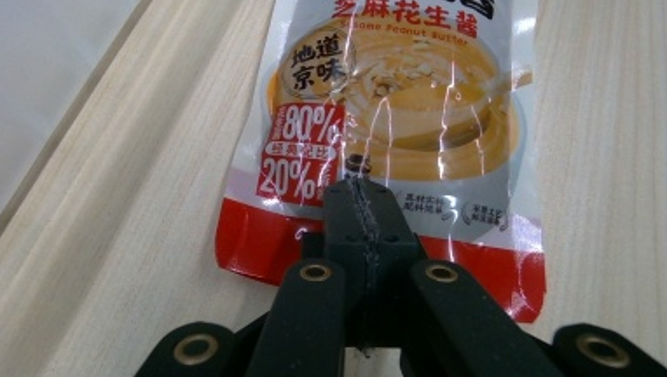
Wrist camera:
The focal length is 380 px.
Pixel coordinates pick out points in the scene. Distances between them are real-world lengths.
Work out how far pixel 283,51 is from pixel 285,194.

5.0 cm.

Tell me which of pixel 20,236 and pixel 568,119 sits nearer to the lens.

Pixel 20,236.

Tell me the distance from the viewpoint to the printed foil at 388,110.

10.8 cm.

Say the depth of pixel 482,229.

10.5 cm.

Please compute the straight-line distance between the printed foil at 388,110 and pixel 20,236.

11.2 cm.

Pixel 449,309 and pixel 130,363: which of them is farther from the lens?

Pixel 130,363.

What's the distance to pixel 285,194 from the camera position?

10.6 cm.

